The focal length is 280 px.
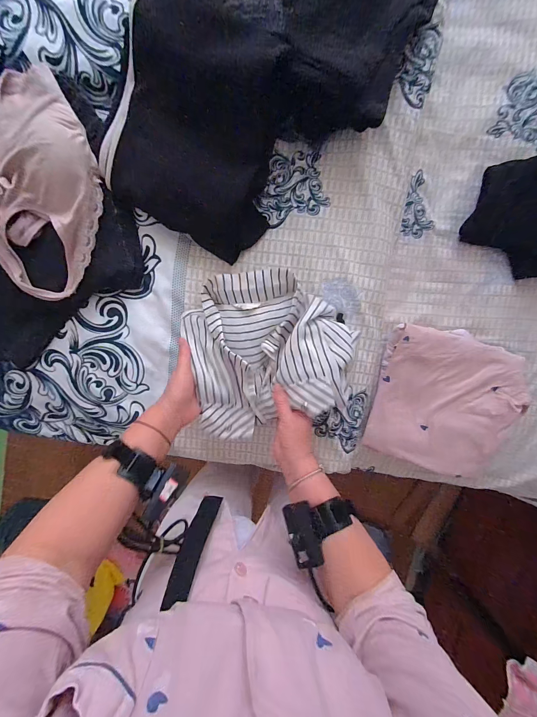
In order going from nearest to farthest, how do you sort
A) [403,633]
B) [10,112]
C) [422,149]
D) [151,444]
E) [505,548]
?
[403,633]
[151,444]
[10,112]
[422,149]
[505,548]

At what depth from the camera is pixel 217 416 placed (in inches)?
18.13

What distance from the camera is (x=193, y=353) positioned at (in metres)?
0.455

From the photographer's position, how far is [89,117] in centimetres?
45.5

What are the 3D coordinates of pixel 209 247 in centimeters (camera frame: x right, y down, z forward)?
(-10.5, -19.7, 49.4)

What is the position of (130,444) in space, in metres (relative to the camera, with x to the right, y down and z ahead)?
(-0.171, 0.107, 0.344)

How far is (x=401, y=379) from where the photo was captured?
531 millimetres

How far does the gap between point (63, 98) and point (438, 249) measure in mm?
676

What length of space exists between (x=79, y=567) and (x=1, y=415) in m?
0.459

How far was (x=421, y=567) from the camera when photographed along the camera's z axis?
1.102m

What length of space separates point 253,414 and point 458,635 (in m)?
1.211

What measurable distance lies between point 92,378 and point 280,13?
2.024 ft

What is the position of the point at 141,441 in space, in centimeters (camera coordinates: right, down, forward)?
(-16.2, 10.6, 35.6)

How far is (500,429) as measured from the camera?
520mm

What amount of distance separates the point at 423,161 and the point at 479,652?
1440 mm

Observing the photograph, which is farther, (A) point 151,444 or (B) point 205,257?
(B) point 205,257

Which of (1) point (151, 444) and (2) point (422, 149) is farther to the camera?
(2) point (422, 149)

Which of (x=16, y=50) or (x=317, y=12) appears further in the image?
(x=16, y=50)

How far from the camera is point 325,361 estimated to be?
41.8cm

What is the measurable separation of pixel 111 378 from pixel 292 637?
468 millimetres

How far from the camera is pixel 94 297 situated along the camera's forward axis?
0.492 meters

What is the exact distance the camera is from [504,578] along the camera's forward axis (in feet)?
2.929

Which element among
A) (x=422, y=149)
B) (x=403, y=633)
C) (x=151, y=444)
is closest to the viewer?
(x=403, y=633)
